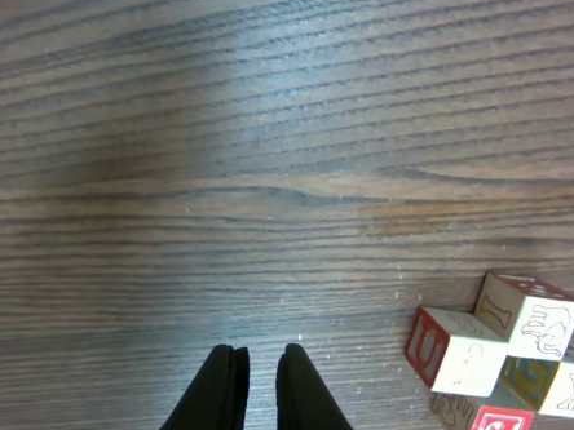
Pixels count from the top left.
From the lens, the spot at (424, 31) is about 0.189 meters away.
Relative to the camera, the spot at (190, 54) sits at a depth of 0.173 meters.
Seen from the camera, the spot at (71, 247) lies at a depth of 0.183 meters.
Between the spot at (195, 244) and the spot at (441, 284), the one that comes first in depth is the spot at (195, 244).
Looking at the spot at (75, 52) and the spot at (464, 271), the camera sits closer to the spot at (75, 52).
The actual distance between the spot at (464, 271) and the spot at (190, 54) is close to 0.170 meters.
